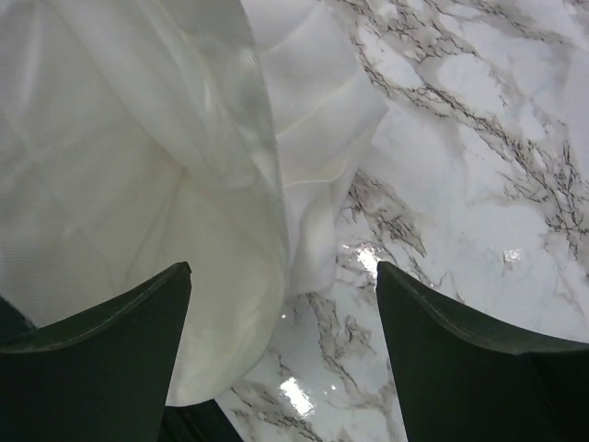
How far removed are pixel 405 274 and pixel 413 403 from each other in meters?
0.04

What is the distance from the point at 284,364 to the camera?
11.47 inches

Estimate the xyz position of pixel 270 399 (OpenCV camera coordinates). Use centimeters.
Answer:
(-2.2, 14.1, 28.9)

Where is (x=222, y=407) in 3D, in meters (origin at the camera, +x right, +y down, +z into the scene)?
(-0.060, 0.149, 0.289)

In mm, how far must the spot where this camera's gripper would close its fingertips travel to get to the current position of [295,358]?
168

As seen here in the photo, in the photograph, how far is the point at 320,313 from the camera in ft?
0.97

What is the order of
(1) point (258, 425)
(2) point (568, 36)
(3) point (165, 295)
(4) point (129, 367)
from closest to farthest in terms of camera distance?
(4) point (129, 367), (3) point (165, 295), (1) point (258, 425), (2) point (568, 36)

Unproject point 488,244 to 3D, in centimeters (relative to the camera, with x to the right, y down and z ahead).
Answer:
(15.8, 1.8, 29.6)

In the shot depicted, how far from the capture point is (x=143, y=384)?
0.335ft

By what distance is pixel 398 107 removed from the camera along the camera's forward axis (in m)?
0.31

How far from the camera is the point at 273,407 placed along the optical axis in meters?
0.29

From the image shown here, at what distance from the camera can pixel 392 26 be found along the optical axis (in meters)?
0.32

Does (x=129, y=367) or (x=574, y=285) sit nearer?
(x=129, y=367)

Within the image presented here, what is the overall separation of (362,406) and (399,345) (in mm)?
202

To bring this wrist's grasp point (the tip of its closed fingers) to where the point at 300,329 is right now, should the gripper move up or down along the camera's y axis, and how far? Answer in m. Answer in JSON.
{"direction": "down", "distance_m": 0.067}

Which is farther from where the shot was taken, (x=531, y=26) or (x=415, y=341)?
(x=531, y=26)

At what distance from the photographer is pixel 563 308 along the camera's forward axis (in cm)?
28.8

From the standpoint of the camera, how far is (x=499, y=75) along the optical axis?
0.31 meters

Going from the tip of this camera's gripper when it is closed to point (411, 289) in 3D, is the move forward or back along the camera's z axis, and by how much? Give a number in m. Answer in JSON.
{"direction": "back", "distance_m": 0.041}

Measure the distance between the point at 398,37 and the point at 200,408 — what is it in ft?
1.18

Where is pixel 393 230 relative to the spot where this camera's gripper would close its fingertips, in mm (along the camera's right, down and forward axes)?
(86, -13, 151)

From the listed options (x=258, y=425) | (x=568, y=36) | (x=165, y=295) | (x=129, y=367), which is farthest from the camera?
(x=568, y=36)

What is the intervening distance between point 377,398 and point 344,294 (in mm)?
86

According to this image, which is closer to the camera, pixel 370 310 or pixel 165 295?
pixel 165 295

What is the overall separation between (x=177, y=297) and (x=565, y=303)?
1.006ft

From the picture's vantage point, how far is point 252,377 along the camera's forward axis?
291 mm

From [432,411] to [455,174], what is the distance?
0.829ft
